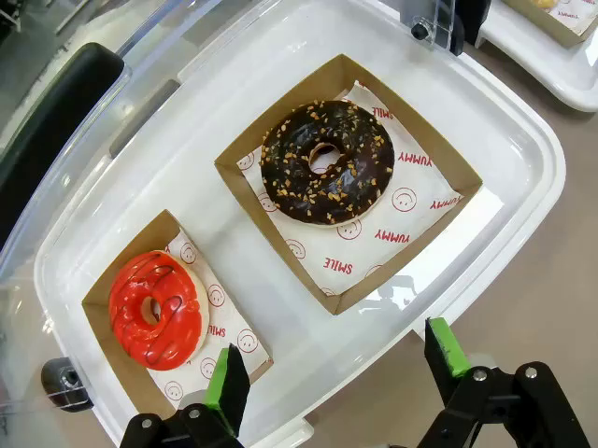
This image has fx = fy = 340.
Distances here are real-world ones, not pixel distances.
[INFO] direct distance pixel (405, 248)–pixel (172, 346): 19 centimetres
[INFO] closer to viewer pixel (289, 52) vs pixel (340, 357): pixel (340, 357)
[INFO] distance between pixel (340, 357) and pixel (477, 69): 24 centimetres
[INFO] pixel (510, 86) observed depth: 23 centimetres
